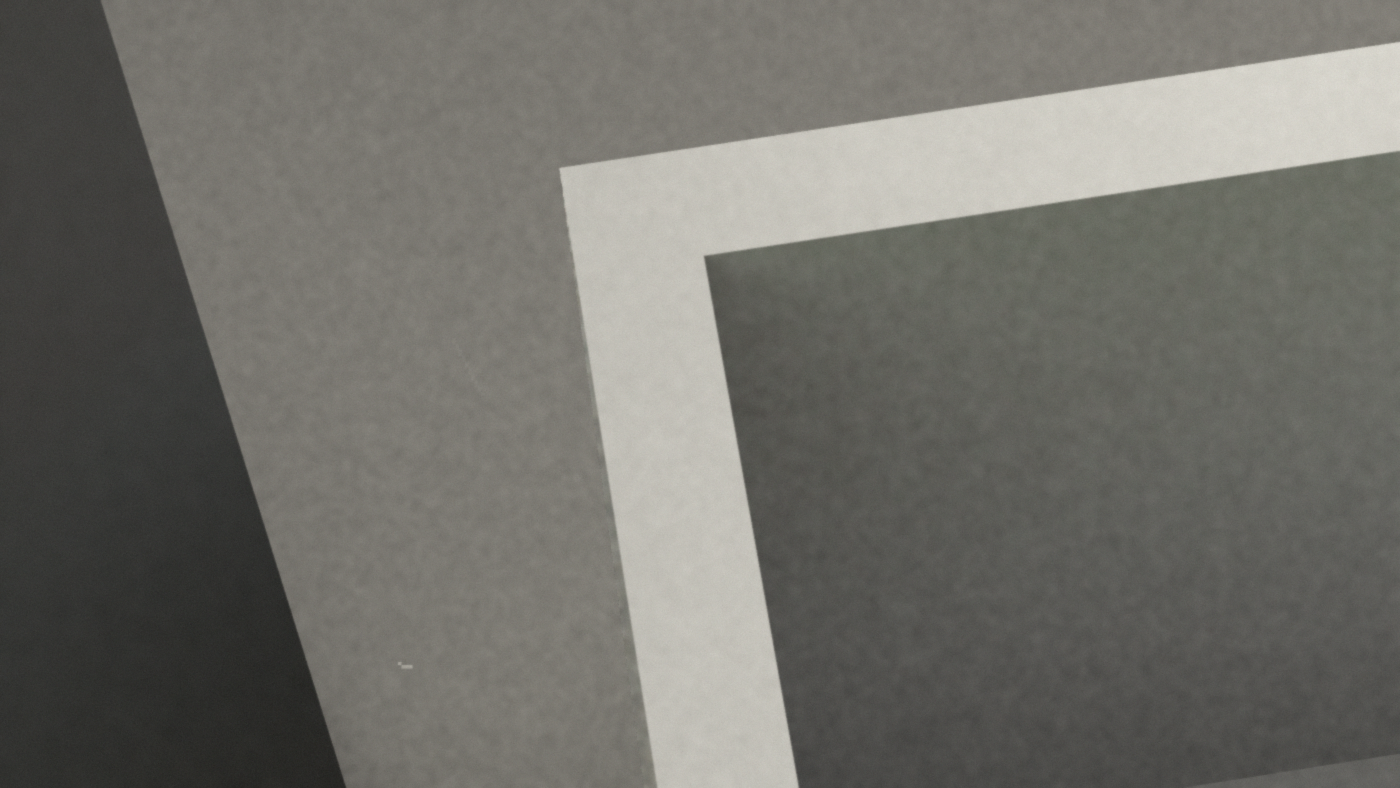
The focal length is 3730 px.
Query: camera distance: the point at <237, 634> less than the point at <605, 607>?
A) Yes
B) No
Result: A)
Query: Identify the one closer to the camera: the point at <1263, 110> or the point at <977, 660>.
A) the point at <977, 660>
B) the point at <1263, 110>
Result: B)
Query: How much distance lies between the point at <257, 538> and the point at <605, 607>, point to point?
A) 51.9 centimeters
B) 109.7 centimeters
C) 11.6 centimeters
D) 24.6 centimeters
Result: C)
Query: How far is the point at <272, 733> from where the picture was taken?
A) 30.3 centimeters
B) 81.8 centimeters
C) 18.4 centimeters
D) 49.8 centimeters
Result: D)
